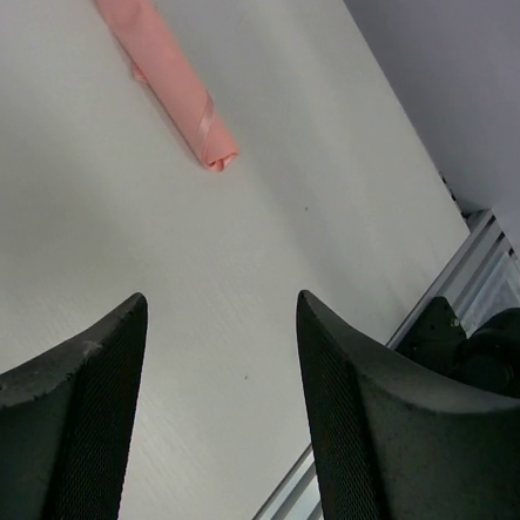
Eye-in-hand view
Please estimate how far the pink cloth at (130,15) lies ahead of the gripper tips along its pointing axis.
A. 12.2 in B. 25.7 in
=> A
